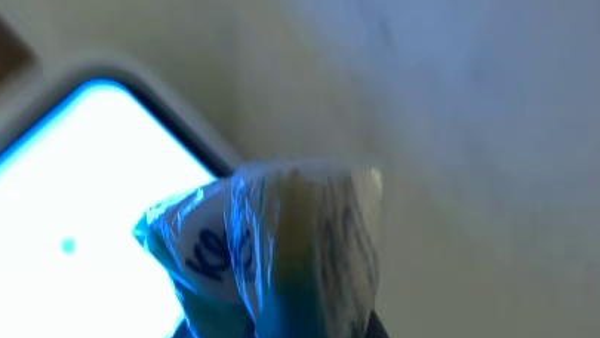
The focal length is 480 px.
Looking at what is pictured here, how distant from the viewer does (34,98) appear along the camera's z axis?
0.128 m

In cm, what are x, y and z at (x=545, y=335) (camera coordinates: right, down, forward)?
(10.1, 6.9, 19.6)

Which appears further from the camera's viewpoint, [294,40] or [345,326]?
[294,40]

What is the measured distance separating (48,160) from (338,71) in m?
0.096

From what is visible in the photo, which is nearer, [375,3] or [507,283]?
[375,3]

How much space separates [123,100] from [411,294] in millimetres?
146

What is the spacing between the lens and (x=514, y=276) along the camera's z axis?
18.6 cm

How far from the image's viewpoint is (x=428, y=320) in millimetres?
219

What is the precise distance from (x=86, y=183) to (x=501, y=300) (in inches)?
6.42

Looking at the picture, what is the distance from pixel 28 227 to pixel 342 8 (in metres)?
0.112

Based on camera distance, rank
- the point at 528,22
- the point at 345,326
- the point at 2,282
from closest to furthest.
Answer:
1. the point at 345,326
2. the point at 2,282
3. the point at 528,22

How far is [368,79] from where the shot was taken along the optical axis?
0.165m

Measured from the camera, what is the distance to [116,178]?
0.463 ft

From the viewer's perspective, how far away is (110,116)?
5.53 inches

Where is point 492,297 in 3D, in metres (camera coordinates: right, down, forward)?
(0.080, 0.053, 0.197)

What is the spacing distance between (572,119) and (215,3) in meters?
0.125

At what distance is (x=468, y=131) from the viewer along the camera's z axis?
16.1 cm

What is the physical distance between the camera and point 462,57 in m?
0.149

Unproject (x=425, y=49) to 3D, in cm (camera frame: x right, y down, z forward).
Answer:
(4.0, -3.7, 15.2)

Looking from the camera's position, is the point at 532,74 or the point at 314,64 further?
the point at 314,64

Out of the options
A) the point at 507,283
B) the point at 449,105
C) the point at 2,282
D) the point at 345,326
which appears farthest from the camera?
the point at 507,283

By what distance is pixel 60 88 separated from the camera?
13.2 cm

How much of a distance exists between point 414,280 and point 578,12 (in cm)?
12.3
